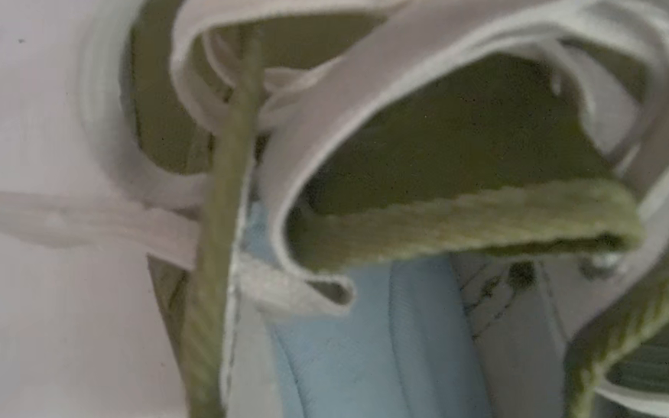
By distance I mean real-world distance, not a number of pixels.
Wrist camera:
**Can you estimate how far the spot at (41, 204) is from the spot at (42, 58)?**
approximately 4.1 cm

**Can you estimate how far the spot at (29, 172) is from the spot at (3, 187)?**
approximately 0.8 cm

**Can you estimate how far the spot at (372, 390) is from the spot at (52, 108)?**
approximately 11.7 cm

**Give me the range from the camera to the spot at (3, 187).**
approximately 13.1 cm

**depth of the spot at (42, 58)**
approximately 13.9 cm

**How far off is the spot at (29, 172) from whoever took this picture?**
approximately 13.4 cm

